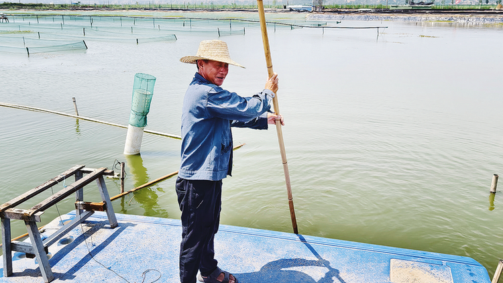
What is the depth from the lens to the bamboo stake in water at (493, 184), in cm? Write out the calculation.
Opposite edges: (495, 174), (492, 193)
Physical size across the line of sight ≈ 31.0 cm
Size in the image = √((495 - 492)² + (193 - 174)²) = 19 px
Focal length ≈ 360 px
Distance from the camera = focal length · physical size / size in the image = 360 · 31.0 / 19 = 587.4 cm
